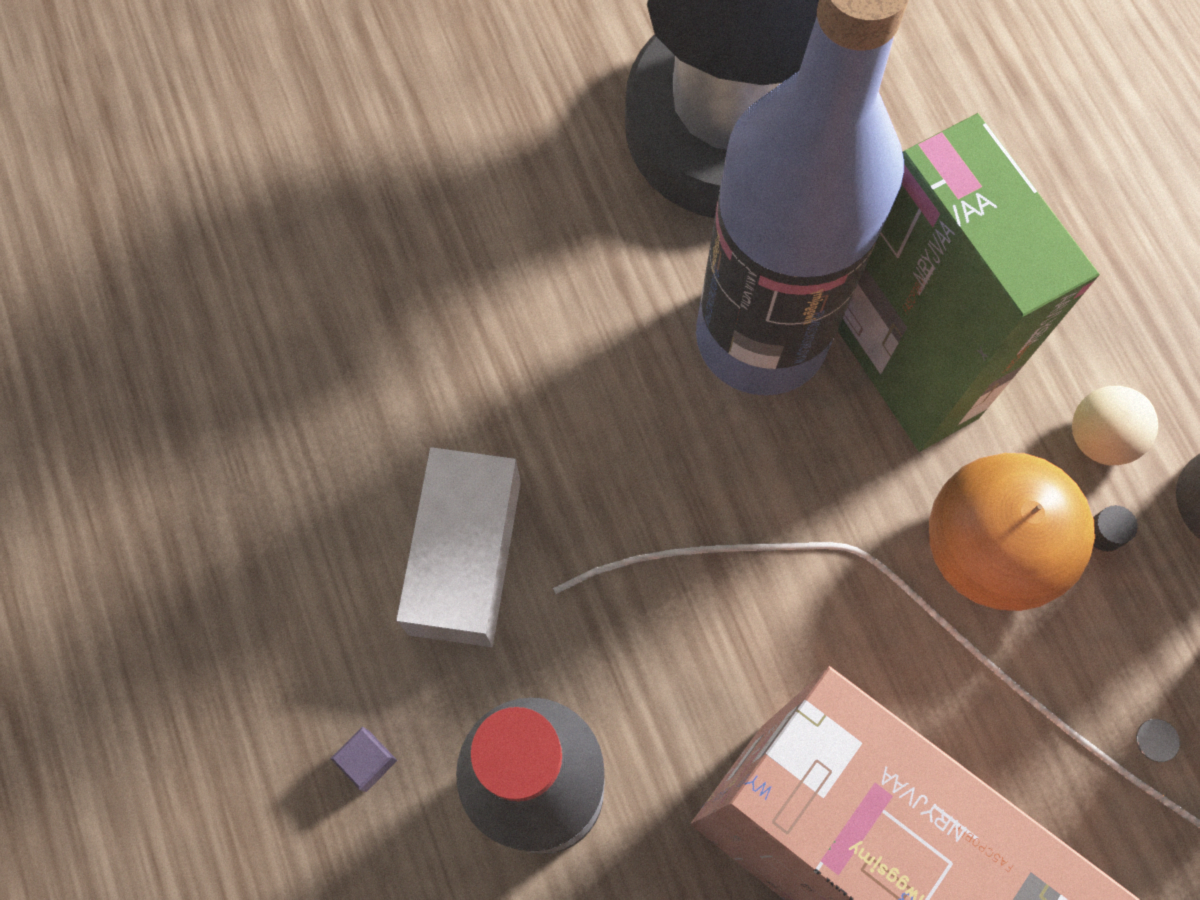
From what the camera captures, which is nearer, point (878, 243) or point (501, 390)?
point (878, 243)

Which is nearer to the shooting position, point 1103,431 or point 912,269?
point 912,269

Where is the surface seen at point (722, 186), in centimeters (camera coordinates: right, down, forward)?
(5.5, -11.7, 56.8)

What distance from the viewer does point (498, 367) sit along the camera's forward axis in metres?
0.72

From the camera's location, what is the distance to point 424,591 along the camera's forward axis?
0.64 metres

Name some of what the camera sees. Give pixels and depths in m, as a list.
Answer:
- ball [1115, 425]: 0.665 m

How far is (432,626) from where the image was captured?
2.076ft

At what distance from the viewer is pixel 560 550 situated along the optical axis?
2.250ft

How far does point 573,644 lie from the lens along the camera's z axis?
670mm

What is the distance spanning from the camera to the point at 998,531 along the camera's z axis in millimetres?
616

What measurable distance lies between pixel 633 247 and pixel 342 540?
0.24 metres

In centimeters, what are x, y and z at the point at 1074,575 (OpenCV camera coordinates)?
(23.3, 6.2, 62.6)

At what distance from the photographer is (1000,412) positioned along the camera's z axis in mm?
710

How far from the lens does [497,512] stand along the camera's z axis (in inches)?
25.55

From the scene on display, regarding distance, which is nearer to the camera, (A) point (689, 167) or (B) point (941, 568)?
(B) point (941, 568)

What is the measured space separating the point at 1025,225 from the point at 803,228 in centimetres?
9.6

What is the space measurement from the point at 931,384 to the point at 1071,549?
105mm

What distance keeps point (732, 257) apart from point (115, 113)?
414 millimetres
